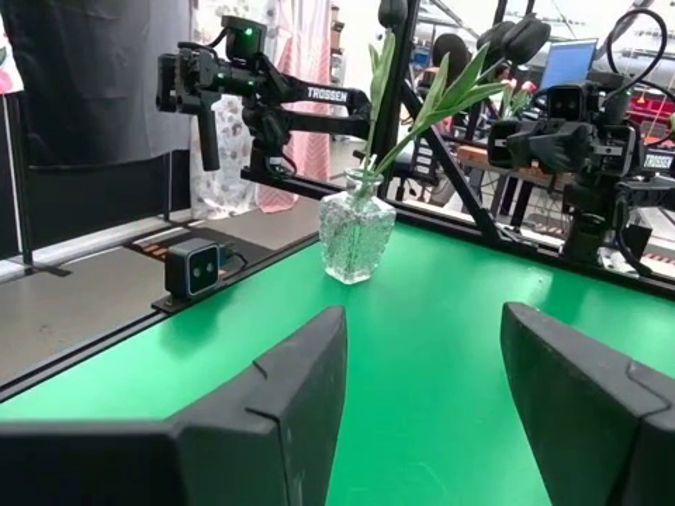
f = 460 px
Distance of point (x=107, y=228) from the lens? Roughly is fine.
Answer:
Depth: 256 cm.
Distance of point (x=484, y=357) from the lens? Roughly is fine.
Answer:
Depth: 43 cm.
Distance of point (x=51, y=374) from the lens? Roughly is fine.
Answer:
Depth: 34 cm.
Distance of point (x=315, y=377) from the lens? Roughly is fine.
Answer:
Depth: 7 cm.
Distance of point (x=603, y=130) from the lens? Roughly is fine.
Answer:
Depth: 53 cm.
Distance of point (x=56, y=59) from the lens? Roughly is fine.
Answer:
Depth: 201 cm.
